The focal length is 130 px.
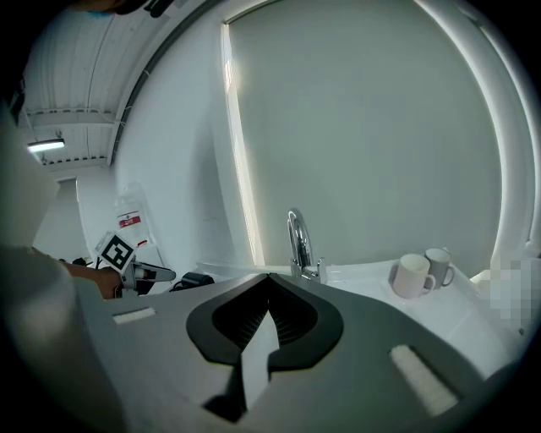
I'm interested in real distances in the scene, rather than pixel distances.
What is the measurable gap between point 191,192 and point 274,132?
1.434ft

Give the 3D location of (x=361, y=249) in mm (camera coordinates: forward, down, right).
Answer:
(416, 135, 341)

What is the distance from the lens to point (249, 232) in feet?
1.85

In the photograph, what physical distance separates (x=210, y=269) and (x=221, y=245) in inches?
5.46

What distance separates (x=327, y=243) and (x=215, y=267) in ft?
1.57

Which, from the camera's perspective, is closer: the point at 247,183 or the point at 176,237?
the point at 247,183

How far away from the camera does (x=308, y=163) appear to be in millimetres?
436

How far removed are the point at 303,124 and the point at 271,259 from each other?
58.1cm

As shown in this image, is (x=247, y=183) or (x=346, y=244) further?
(x=247, y=183)

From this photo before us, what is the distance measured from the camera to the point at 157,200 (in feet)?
2.24

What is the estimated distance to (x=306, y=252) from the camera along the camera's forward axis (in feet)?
0.57

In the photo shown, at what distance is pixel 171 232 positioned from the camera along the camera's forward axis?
0.67 meters

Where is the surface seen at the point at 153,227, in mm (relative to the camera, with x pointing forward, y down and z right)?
(800, 115, -938)

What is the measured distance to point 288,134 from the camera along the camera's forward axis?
0.44 m

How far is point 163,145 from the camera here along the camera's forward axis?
1.846ft

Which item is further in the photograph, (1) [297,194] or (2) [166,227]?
(2) [166,227]

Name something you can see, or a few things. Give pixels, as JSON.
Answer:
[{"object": "hair dryer", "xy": [192, 279]}]

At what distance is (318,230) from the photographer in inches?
18.50
